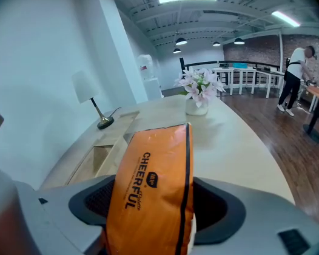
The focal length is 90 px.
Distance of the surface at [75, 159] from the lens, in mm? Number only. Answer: 367
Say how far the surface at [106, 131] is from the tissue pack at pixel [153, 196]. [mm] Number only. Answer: 337
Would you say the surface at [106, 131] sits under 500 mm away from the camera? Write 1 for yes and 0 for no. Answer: 1
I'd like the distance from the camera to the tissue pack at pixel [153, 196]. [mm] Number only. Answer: 79
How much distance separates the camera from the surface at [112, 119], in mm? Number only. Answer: 605
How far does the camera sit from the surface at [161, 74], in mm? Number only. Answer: 5096
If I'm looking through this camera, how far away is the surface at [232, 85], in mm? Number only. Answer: 2177
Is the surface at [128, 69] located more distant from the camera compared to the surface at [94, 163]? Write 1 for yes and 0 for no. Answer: 1
